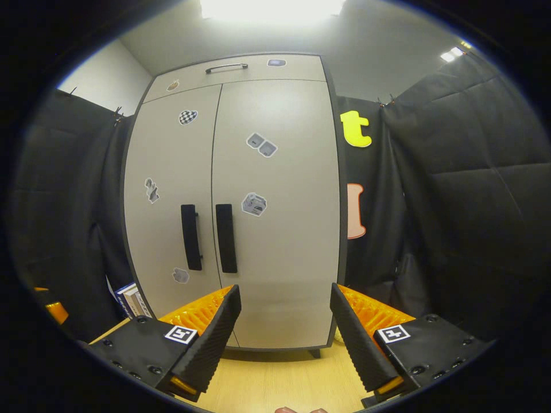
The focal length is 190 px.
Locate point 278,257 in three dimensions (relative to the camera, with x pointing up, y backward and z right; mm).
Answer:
(-112, -346, 5)

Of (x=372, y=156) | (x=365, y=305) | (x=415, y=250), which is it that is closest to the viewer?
(x=365, y=305)

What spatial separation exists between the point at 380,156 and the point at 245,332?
1.108m

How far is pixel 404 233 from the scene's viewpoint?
2.681ft

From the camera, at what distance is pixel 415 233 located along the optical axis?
0.736 m

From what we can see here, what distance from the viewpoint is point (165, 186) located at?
34.2cm

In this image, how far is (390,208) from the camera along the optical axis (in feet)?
2.814

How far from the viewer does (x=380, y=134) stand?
90.1cm

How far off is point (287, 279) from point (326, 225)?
0.483ft

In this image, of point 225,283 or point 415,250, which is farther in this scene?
point 415,250

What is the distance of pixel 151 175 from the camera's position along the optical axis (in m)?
0.341

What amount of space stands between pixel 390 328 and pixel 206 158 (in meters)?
0.387

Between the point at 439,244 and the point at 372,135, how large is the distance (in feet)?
2.532

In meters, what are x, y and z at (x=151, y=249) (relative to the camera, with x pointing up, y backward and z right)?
(-0.111, -0.349, -0.291)

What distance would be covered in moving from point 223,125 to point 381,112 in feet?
3.571

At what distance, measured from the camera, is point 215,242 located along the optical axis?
0.346 meters

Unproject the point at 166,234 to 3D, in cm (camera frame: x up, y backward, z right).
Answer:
(-6.8, -34.6, -23.9)

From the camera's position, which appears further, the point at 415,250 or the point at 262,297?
the point at 415,250

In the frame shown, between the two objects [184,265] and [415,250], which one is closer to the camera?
[184,265]

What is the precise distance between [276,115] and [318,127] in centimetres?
9.1

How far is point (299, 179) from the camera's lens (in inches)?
13.34

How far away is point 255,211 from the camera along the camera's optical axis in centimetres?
34.2

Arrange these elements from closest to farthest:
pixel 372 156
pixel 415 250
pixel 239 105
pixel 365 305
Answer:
pixel 365 305
pixel 239 105
pixel 415 250
pixel 372 156
